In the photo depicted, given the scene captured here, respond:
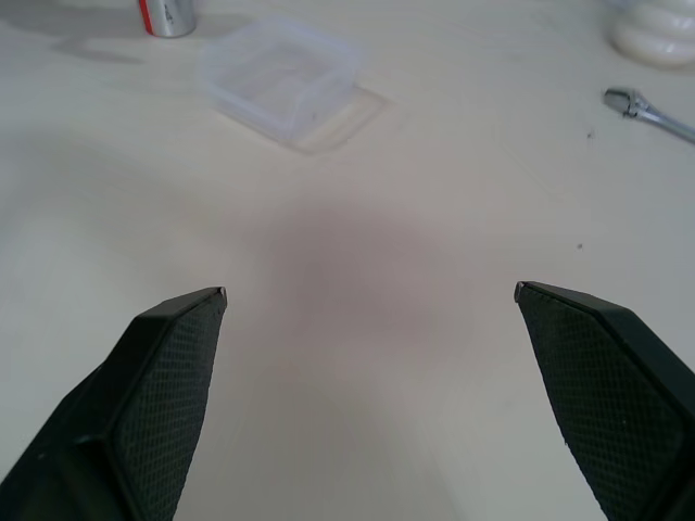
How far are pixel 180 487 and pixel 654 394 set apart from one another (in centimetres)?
7.7

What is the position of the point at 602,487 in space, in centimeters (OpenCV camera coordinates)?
(4.3, 3.8, 7.0)

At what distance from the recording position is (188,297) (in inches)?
3.52

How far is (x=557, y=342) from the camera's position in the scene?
0.085 metres

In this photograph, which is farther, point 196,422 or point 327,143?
point 327,143

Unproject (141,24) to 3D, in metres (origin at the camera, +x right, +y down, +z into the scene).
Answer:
(-0.220, -0.257, 0.471)

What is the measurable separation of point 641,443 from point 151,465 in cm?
7.2

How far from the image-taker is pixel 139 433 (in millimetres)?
60

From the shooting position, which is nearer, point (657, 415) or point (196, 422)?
point (657, 415)

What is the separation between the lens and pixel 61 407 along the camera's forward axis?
5.9 centimetres

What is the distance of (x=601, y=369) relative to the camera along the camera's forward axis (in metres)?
0.070

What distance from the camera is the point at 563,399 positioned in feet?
0.269

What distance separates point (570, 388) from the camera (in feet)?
0.261

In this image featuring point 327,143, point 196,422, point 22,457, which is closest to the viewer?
point 22,457

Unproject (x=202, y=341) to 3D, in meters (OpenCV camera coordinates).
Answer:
(-0.028, 0.017, 0.087)

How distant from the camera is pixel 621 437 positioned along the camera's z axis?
0.066 metres

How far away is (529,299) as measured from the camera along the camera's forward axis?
0.321 feet

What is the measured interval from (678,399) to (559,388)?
1.05 inches

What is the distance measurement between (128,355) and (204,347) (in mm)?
23

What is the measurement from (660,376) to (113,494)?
0.256ft

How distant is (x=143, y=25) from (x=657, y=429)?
0.562 m

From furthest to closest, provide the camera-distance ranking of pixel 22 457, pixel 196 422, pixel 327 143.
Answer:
pixel 327 143
pixel 196 422
pixel 22 457
